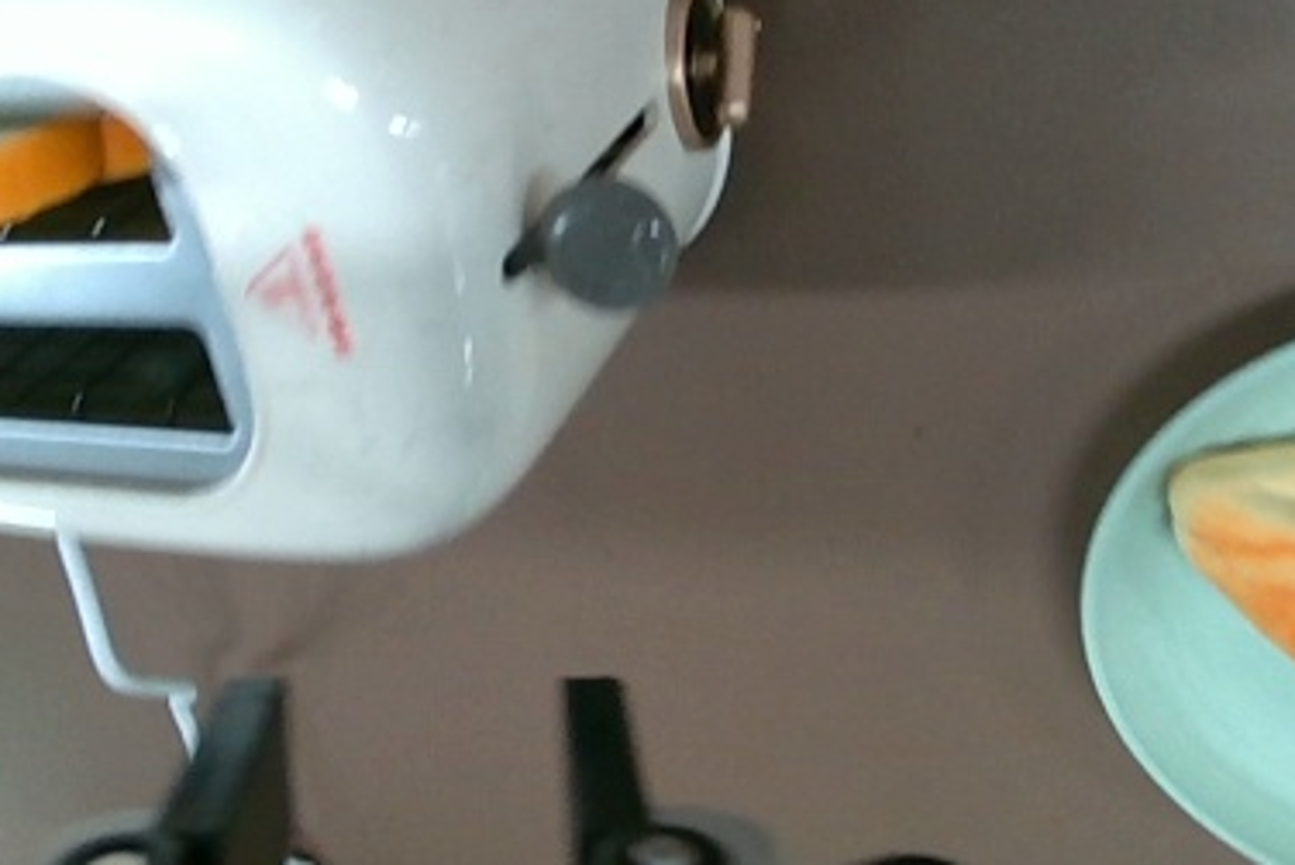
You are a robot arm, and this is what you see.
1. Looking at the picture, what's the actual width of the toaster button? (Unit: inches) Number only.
1.0
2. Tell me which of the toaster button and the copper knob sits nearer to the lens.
toaster button
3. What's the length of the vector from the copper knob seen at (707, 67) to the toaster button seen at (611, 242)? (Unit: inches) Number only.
3.8
